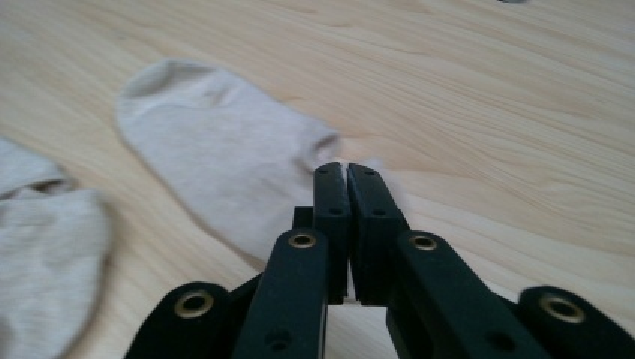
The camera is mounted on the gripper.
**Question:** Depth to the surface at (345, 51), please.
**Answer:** 23.4 cm.

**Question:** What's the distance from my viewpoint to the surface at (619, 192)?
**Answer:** 17.5 cm.

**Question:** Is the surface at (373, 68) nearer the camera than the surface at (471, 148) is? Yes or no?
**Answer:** No.

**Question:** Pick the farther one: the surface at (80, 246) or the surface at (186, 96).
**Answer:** The surface at (186, 96).

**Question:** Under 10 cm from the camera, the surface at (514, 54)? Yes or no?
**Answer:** No.

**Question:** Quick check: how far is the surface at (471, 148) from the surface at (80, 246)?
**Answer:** 20.1 cm.

